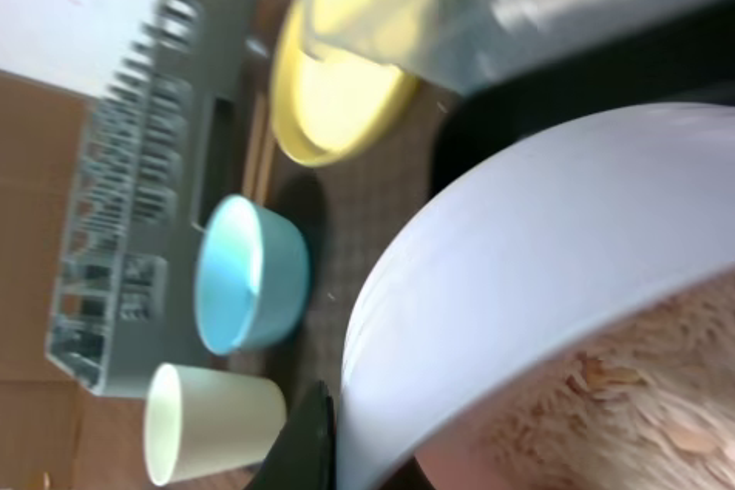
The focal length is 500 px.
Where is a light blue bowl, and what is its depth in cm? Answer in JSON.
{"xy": [241, 268], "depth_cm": 43.4}
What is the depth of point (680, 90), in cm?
17.7
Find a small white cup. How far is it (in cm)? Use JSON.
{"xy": [213, 415], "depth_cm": 32.4}
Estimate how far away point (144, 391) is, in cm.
47.3
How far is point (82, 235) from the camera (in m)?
0.887
